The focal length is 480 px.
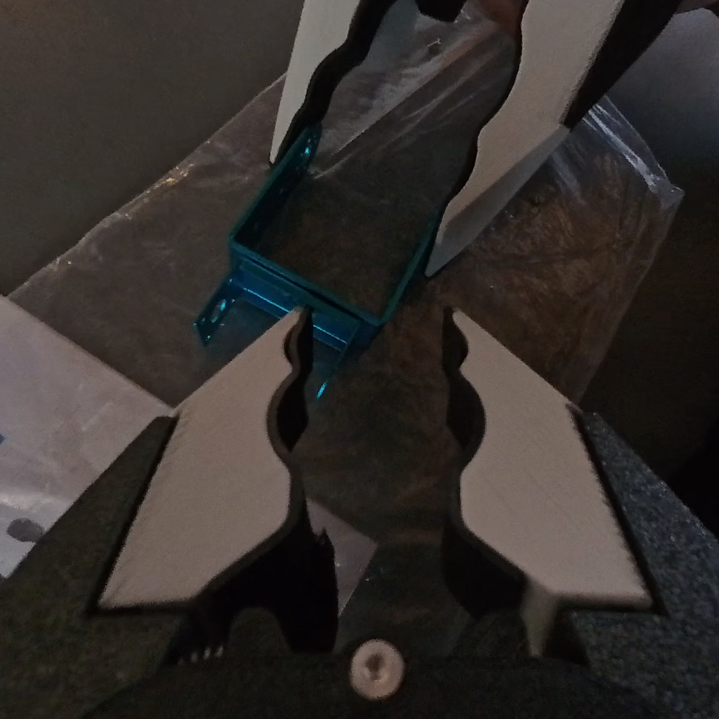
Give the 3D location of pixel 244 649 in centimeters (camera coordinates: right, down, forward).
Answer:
(-1.3, 3.4, 5.7)

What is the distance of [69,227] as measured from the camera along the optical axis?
0.17 metres

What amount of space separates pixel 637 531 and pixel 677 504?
0.40 inches

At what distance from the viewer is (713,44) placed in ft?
0.90

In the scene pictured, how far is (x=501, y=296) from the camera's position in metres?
0.19

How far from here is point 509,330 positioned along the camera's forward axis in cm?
19.0

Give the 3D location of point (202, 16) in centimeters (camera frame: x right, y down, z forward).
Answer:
(-6.3, -14.3, 20.5)

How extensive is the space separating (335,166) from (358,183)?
11mm

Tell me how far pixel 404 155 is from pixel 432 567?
16.3 cm

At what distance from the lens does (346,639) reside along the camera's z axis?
147 mm

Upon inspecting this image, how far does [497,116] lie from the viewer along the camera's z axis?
0.475ft

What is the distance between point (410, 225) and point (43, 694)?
0.18 meters

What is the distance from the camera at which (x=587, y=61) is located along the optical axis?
0.13 metres

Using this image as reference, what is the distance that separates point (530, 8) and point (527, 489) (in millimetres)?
136

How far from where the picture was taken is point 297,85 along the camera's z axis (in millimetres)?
165

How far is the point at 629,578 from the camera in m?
0.06

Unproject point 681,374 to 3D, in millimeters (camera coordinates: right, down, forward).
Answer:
(141, 7, 200)
